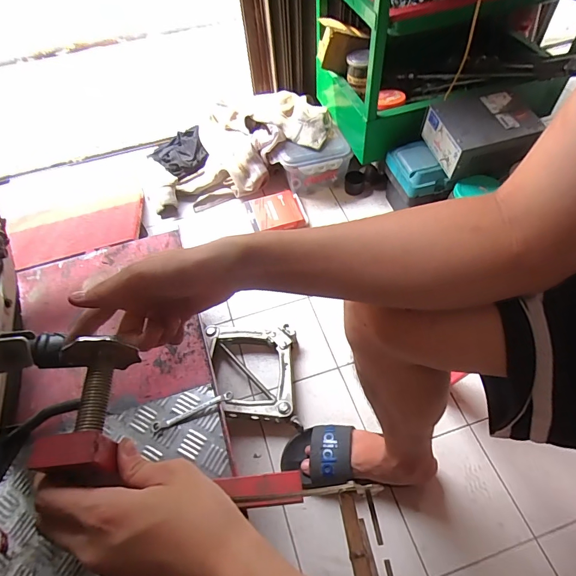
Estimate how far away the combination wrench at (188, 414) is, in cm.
63.7
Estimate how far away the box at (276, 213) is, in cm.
112.9
